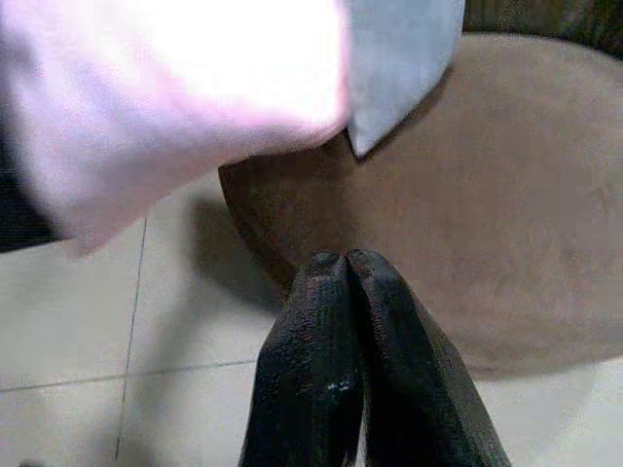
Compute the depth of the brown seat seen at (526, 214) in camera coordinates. 42.4 cm
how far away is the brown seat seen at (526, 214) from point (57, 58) 43.3 cm
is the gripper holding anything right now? no, its fingers look closed with nothing between them.
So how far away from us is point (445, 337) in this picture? 7.2 cm
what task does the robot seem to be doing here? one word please tidying
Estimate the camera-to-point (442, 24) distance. 40.7 cm
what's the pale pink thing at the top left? a piece of soft fabric
